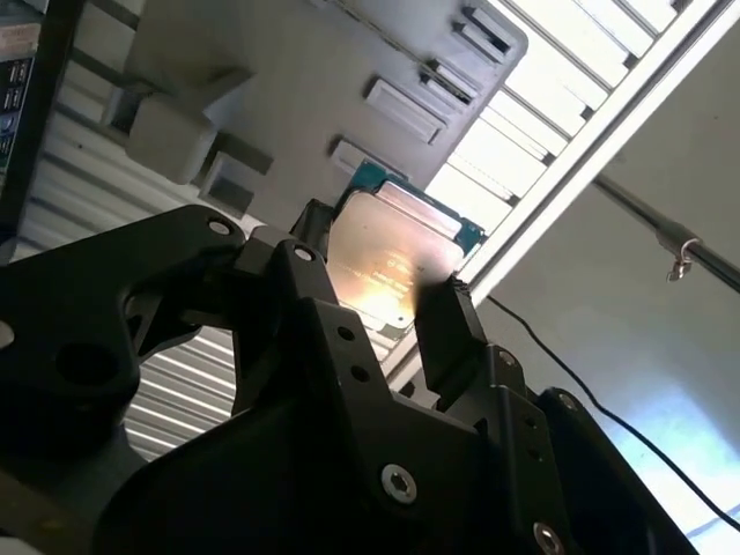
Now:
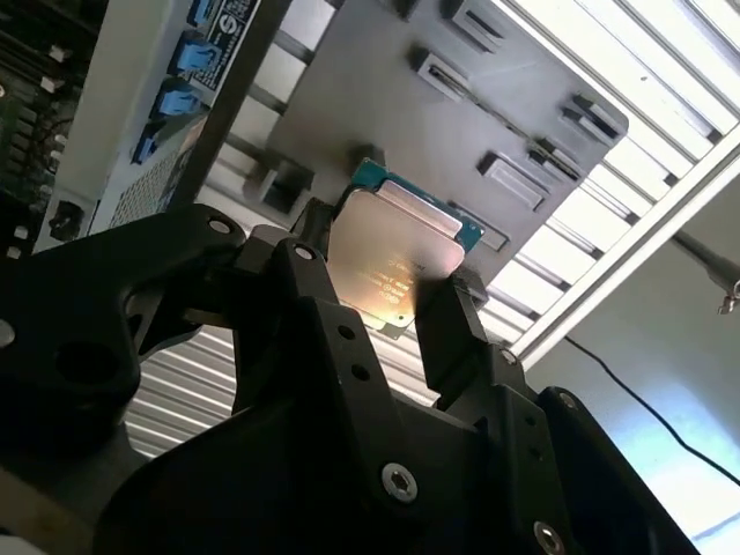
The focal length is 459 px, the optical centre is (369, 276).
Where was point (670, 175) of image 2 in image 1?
[586, 108]
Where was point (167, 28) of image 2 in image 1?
out of view
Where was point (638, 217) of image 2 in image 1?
[554, 157]
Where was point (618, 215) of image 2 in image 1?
[534, 157]
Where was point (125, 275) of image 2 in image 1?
on the gripper
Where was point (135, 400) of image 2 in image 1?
hidden
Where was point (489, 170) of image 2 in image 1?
[373, 95]
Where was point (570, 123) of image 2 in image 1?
[462, 40]
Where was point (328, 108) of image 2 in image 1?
[188, 22]
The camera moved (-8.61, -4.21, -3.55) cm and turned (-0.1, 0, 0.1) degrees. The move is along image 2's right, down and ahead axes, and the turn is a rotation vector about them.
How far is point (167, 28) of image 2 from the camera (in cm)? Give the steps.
Match in image 1: out of view, so can't triangulate
Depth by eye ≈ 14.9 cm
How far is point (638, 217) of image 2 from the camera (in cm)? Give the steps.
Match in image 1: (554, 157)
Lens distortion: small
With the camera's turn undone = (554, 157) rotated by (0.1, 0, -0.1) degrees = (554, 156)
Disparity in x = 554 − 638 = -84 px
Pixels from centre = 554 − 369 = 185 px
Depth = (focal length × move right − pixels from centre × move ahead) / disparity = (459 × (-8.61) − 185 × (-3.55)) / (-84) = (-3951.99 − (-656.75)) / (-84) = -3295.24 / (-84) = 39.2 cm
